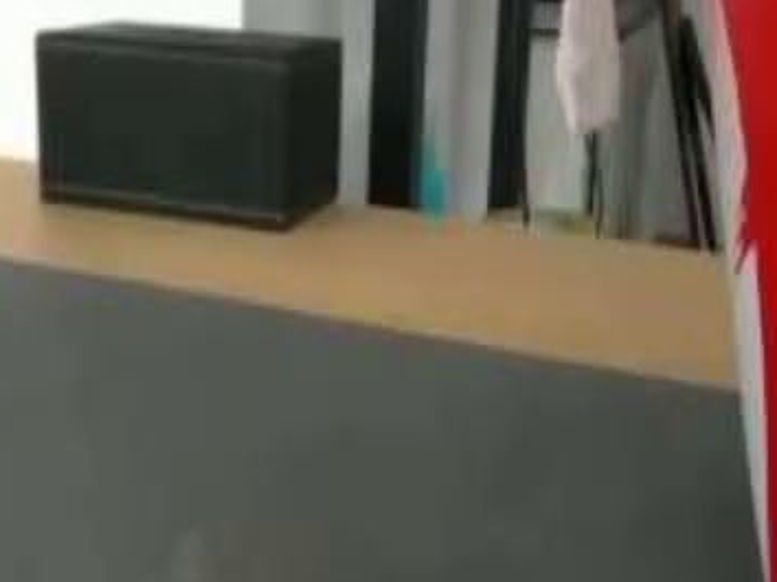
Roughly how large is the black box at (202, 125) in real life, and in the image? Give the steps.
True size: about 22.6 cm
Opposite edges: (37, 115), (340, 134)
Size in pixels = sqrt((340 - 37)^2 + (134 - 115)^2) = 304 px
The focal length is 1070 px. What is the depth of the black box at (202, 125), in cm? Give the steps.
Depth = focal length * true size / size in pixels = 1070 * 22.6 / 304 = 79.5 cm
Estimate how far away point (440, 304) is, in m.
0.626
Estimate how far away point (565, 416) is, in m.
0.493
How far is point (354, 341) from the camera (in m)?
0.566
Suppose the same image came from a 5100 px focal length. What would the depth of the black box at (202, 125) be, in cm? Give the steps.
Depth = focal length * true size / size in pixels = 5100 * 22.6 / 304 = 379.1 cm
